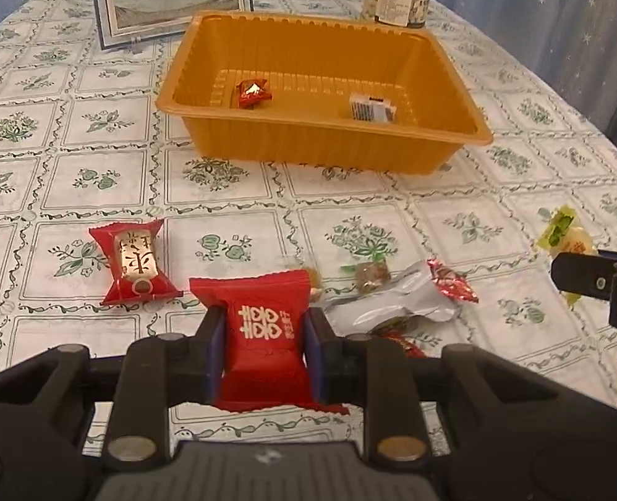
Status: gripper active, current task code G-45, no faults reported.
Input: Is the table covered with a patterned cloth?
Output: Yes, the table is covered with a patterned cloth.
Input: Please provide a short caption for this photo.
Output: Gripper holding a red packet near a tray
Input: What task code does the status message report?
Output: The status message reports task code G-45.
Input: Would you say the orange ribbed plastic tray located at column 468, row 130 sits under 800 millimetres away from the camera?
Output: yes
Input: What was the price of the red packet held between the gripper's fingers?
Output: The photo cannot show that.
